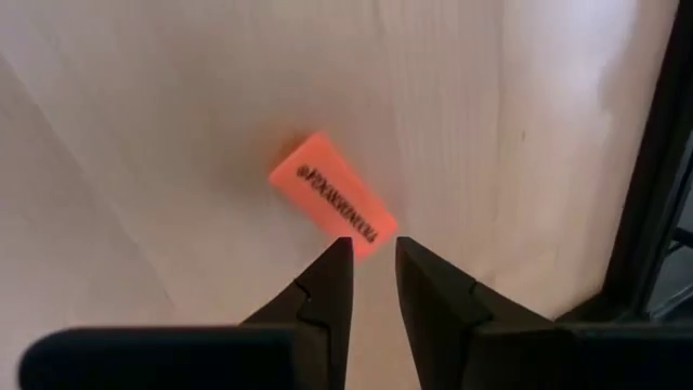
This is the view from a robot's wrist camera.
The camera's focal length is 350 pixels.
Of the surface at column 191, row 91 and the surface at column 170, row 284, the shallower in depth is the surface at column 191, row 91.
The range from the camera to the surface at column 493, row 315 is 6.0cm.
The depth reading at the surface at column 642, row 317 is 24.4cm.
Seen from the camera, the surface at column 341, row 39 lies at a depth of 10.0cm.
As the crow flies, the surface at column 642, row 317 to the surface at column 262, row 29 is 30.6cm.
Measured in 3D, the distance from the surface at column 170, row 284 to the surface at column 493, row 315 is 9.9cm.
